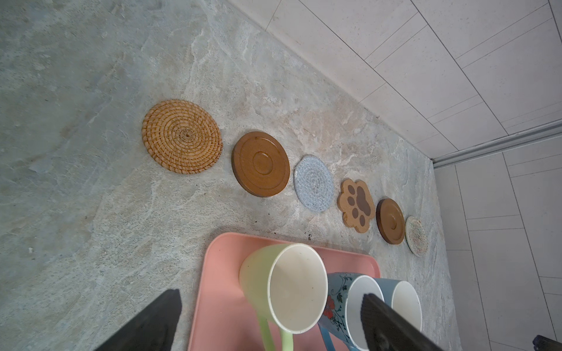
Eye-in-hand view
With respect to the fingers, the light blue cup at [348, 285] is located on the right.
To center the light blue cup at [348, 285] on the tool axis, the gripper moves 10.1cm right and 13.6cm down.
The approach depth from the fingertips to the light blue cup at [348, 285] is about 11.2cm.
